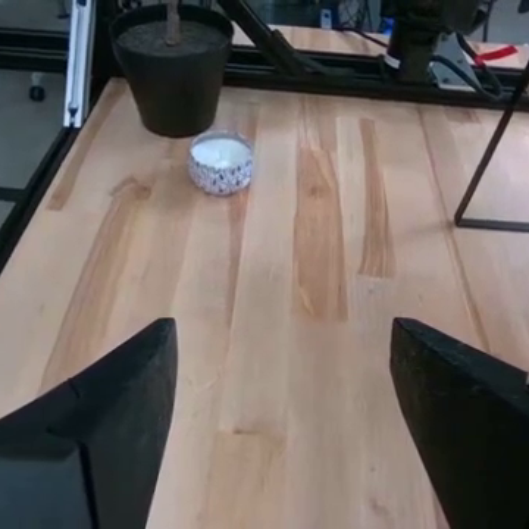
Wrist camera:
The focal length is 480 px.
**left/right + up/down from the gripper's centerline to the black pot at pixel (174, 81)
I need it in millimeters.**
left by 81 and up by 58

**How far must the end effector move forward until its tips are level with the black pot (millimeters)? Number only.**
383

